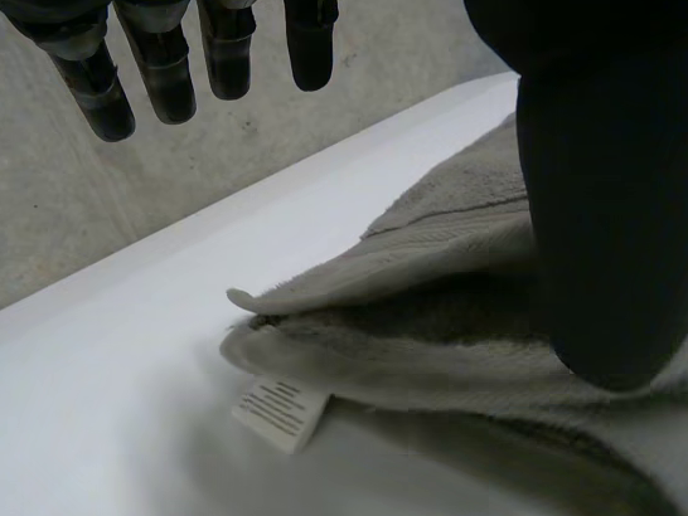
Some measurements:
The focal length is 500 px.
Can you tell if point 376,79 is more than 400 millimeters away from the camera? yes
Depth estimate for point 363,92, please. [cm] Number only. 80.8
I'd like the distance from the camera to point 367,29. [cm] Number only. 79.8
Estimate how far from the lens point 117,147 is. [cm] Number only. 59.8
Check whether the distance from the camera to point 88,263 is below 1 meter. yes
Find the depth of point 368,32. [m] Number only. 0.800
